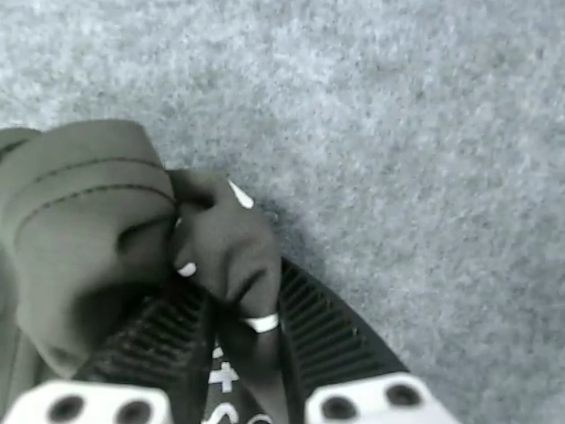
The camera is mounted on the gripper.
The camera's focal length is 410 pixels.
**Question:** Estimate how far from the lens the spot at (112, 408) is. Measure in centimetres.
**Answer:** 7.1 centimetres.

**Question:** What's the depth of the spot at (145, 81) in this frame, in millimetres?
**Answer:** 115 millimetres.

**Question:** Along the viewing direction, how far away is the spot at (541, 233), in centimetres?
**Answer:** 12.4 centimetres.

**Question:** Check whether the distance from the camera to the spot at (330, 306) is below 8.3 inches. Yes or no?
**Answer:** Yes.

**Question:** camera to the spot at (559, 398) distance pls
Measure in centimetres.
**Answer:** 13.7 centimetres.

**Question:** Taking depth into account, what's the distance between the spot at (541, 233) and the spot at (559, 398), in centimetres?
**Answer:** 5.8 centimetres.

